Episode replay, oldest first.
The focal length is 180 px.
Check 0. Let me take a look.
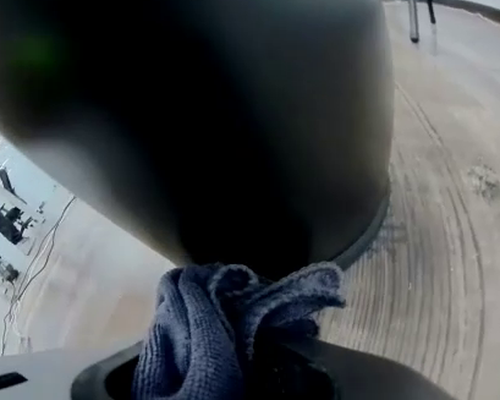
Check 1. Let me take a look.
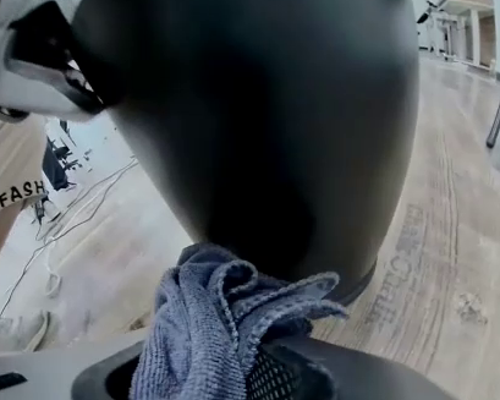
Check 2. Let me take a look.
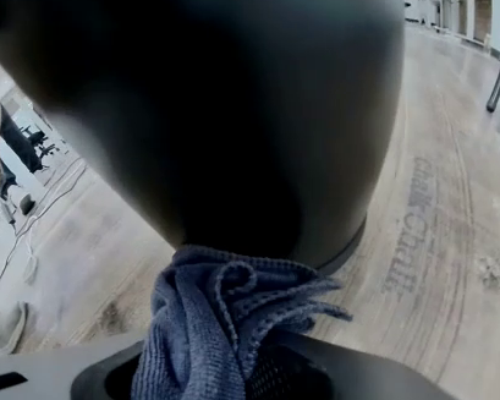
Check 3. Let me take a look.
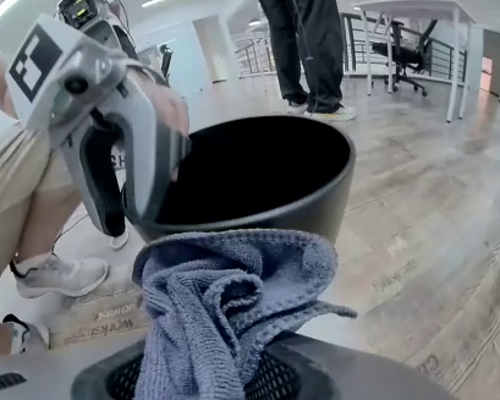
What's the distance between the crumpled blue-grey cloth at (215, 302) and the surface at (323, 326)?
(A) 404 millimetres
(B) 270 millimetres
(B) 270 millimetres
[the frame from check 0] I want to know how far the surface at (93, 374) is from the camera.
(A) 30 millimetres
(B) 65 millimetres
(A) 30 millimetres
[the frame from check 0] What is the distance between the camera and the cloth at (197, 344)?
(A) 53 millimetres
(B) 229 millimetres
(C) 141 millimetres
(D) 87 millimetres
(A) 53 millimetres
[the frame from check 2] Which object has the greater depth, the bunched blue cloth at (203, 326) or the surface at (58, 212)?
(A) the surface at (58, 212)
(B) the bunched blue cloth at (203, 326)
(A) the surface at (58, 212)
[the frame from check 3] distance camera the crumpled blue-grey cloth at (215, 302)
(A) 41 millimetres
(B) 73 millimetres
(B) 73 millimetres
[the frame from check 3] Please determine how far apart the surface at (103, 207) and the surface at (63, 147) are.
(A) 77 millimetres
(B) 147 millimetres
(A) 77 millimetres
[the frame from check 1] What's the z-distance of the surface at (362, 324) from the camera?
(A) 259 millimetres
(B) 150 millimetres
(B) 150 millimetres
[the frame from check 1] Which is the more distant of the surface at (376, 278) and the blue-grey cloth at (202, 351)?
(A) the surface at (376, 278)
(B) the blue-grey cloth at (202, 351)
(A) the surface at (376, 278)
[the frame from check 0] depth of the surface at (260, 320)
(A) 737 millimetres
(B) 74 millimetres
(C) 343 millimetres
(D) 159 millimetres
(B) 74 millimetres
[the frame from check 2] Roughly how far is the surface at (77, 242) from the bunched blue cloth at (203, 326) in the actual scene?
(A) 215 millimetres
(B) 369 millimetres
(B) 369 millimetres
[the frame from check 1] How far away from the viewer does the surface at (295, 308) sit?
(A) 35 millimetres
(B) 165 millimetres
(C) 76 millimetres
(C) 76 millimetres
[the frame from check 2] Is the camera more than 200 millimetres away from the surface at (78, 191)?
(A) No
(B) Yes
(B) Yes
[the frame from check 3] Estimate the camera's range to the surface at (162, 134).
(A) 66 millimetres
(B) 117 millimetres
(B) 117 millimetres
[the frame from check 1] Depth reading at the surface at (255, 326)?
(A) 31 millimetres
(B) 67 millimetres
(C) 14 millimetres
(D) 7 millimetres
(B) 67 millimetres
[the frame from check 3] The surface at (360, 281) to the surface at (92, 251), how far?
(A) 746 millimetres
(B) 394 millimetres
(A) 746 millimetres
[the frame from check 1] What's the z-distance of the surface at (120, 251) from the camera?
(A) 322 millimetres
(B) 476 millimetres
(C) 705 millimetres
(A) 322 millimetres
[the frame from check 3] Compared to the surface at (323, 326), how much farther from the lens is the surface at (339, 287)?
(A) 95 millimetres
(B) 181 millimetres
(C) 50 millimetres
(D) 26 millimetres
(C) 50 millimetres
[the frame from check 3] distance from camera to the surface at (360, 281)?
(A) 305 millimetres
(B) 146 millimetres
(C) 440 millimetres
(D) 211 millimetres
(A) 305 millimetres
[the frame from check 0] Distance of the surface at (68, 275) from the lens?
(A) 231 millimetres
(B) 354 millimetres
(A) 231 millimetres
